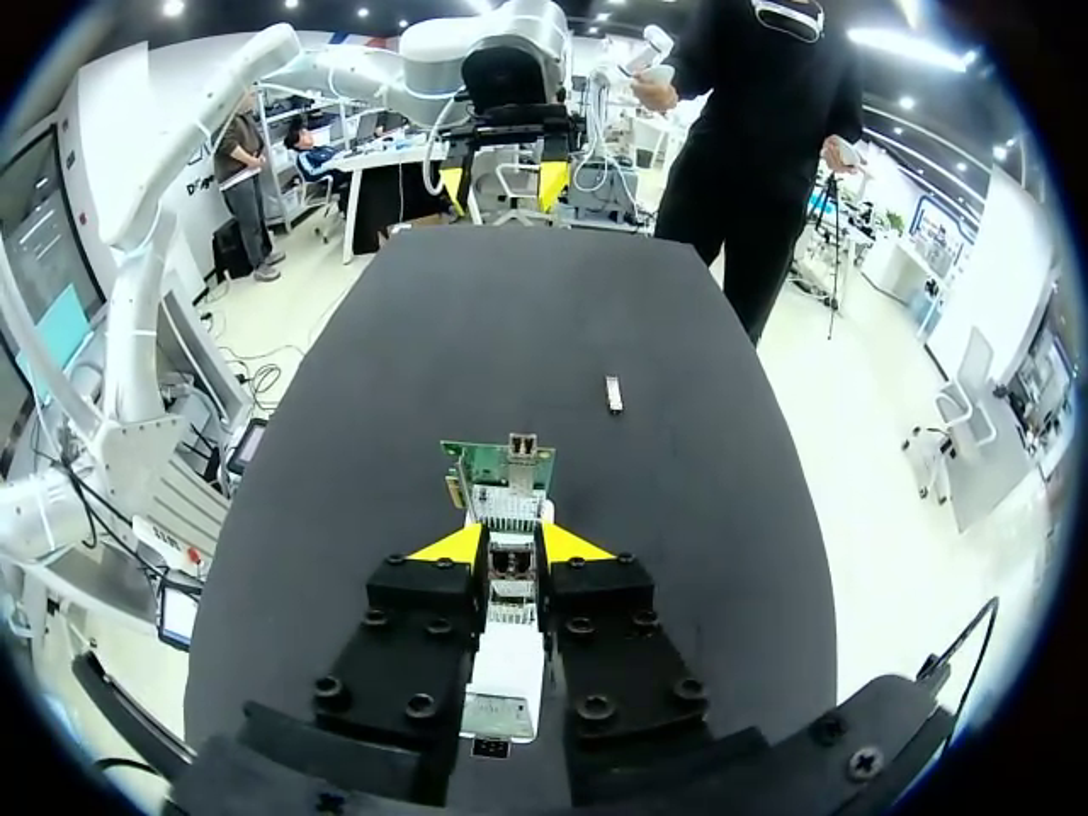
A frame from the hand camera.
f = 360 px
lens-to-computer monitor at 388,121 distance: 2004 millimetres
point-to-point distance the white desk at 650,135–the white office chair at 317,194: 4271 millimetres
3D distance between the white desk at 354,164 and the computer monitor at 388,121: 832 millimetres
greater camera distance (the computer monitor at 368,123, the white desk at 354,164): The computer monitor
